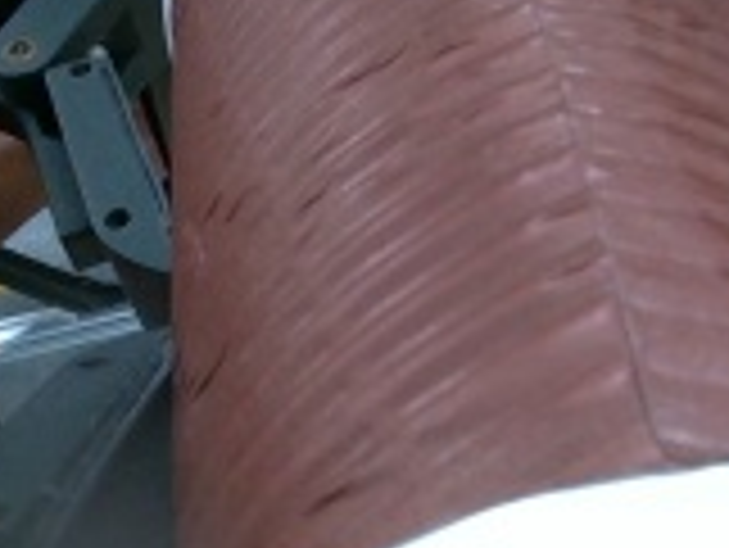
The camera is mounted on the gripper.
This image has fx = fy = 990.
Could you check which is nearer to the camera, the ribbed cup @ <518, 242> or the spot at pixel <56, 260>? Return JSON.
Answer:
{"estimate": "ribbed cup @ <518, 242>"}
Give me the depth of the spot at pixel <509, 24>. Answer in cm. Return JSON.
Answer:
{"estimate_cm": 6.6}
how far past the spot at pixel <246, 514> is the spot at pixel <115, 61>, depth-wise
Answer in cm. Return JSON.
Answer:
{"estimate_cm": 8.8}
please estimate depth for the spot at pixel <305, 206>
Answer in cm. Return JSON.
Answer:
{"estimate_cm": 6.6}
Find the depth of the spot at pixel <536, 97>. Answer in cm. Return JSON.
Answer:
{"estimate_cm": 6.1}
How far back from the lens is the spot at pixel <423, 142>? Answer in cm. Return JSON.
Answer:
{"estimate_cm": 6.3}
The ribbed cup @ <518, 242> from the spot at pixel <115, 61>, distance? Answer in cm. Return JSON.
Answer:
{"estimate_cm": 10.4}
